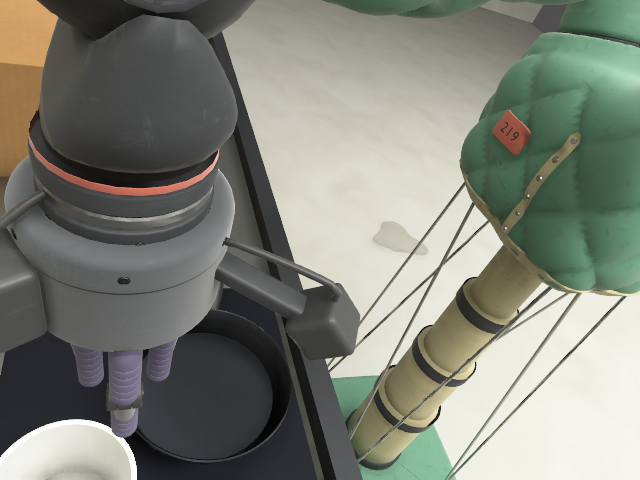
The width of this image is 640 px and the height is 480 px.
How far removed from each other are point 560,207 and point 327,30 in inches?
171.14

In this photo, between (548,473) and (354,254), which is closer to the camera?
(548,473)

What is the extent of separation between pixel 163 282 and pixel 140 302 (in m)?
0.012

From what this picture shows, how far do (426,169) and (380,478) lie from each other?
2.201 m

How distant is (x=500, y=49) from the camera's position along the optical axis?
6209mm

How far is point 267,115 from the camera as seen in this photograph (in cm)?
298.2

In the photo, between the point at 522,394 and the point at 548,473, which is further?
the point at 522,394

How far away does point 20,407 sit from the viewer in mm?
462

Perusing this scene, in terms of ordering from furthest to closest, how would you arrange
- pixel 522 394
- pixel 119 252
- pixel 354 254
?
pixel 354 254, pixel 522 394, pixel 119 252

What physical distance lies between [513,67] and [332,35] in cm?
407.6

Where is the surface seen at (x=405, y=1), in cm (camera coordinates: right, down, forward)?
(2.5, -7.0, 14.1)

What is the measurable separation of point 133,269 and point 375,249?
221.4 cm

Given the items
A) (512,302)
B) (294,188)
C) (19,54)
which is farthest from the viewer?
(294,188)

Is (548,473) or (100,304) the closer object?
(100,304)

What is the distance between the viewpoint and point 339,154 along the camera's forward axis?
2.915m

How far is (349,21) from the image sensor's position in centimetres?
498.4

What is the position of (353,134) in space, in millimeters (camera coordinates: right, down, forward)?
(219, -689, 3165)

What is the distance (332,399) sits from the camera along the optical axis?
22.66 inches

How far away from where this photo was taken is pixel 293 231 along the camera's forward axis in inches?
88.70

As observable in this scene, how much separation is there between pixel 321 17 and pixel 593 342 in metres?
3.851

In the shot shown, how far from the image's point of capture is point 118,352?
0.668 feet

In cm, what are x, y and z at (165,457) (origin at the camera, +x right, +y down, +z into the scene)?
(-15.0, 21.1, 47.1)

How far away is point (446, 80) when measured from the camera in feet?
15.068
